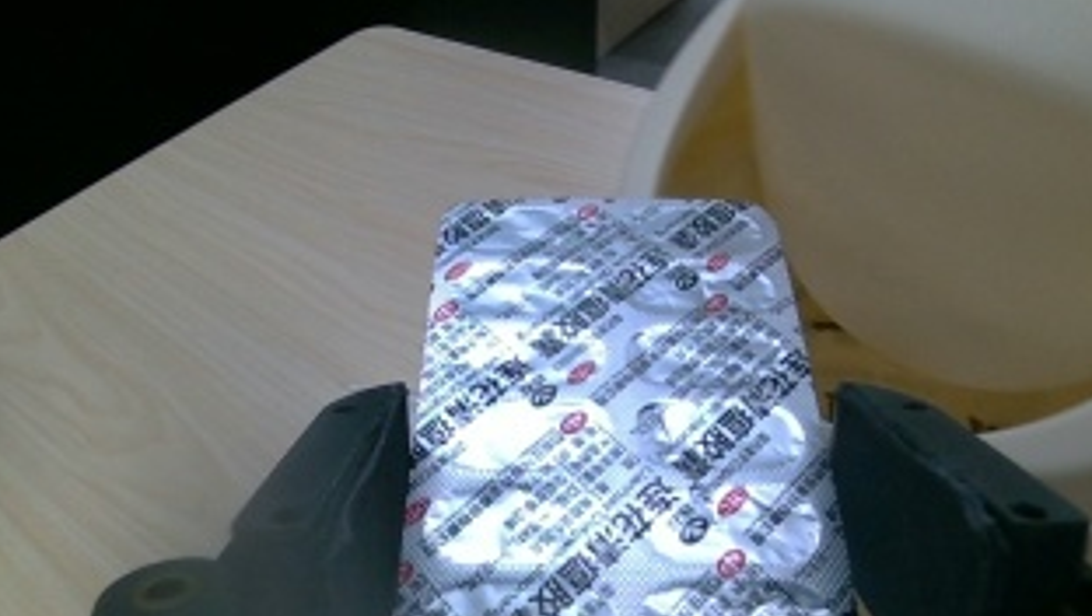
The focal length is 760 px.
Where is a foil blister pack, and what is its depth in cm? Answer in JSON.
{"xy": [628, 603], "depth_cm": 8.4}
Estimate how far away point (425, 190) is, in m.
0.439
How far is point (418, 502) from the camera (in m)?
0.092
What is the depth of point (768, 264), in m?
0.114
